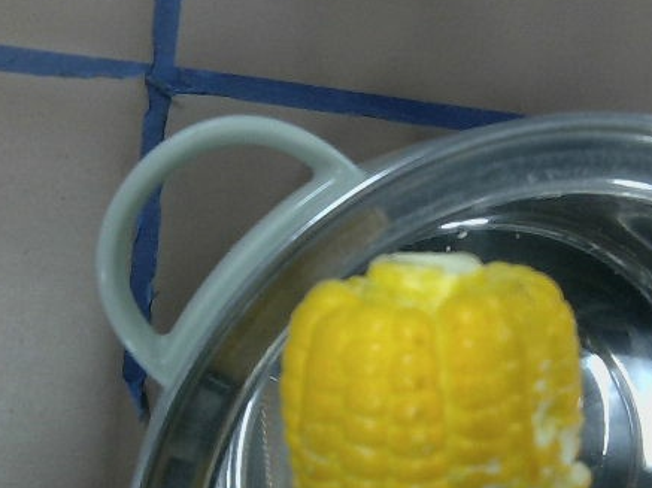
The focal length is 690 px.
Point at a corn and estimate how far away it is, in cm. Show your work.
Location: (431, 367)
Endpoints: (294, 474), (578, 451)
Apparent size = √((578 − 294)² + (474 − 451)²) = 285 px
Real size ≈ 5.3 cm
Distance from the camera = focal length × real size / apparent size = 690 × 5.3 / 285 = 12.8 cm
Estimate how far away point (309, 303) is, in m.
0.130
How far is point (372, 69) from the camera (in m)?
0.266
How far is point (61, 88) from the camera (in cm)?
25.0
